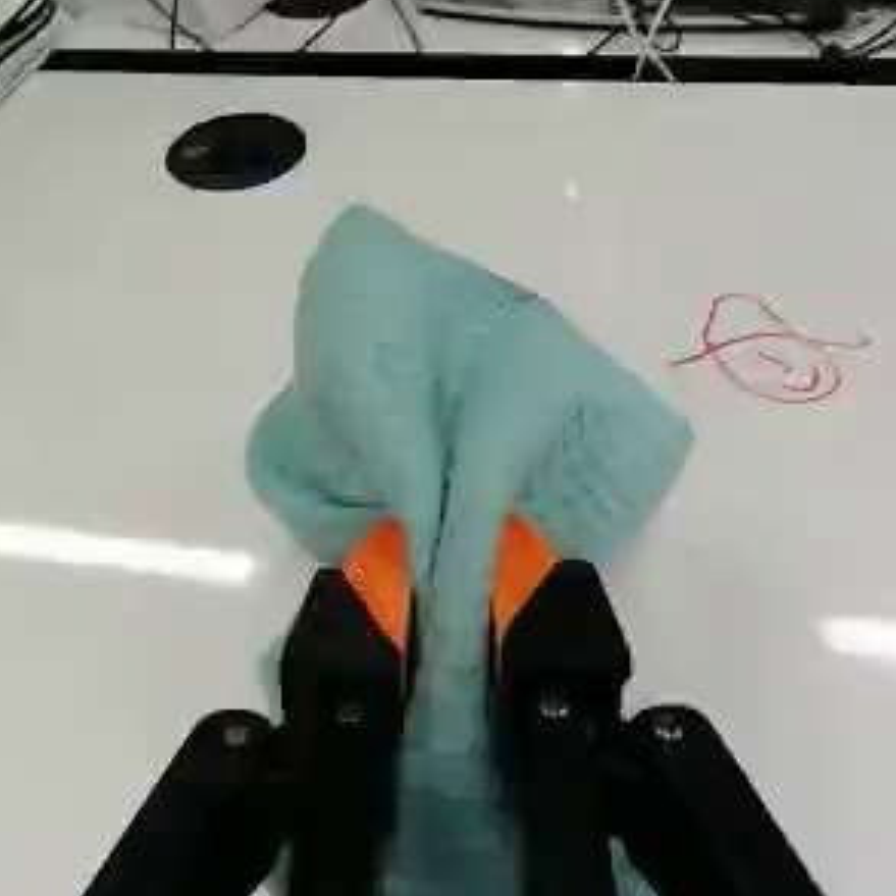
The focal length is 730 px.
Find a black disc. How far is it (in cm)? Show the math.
Location: (227, 154)
Edge pixels: (169, 151), (304, 151)
Apparent size = 304 − 169 = 135 px
Physical size ≈ 8.5 cm
Depth = focal length × physical size / apparent size = 730 × 8.5 / 135 = 46.0 cm
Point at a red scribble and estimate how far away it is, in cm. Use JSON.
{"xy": [805, 374], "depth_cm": 32.9}
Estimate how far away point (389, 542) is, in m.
0.155
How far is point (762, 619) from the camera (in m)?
0.258
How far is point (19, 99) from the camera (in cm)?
50.5
